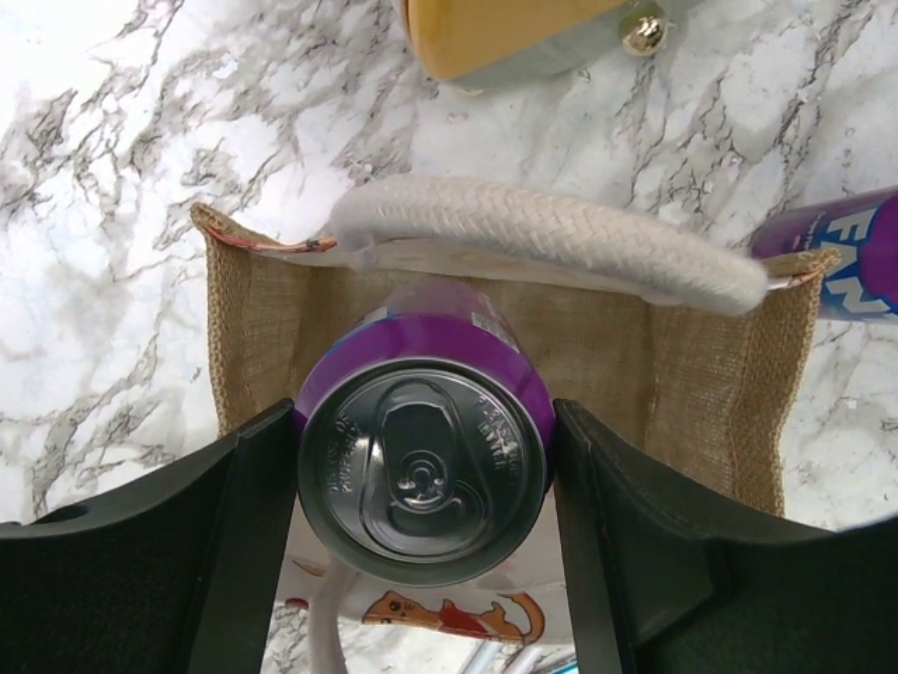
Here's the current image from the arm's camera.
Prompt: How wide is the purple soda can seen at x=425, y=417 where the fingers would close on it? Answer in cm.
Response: 6.2 cm

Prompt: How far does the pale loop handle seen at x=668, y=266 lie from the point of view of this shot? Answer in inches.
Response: 3.3 in

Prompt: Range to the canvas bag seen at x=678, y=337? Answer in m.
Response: 0.263 m

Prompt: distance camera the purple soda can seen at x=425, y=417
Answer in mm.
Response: 116 mm

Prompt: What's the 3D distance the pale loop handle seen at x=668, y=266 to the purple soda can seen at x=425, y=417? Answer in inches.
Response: 2.3 in

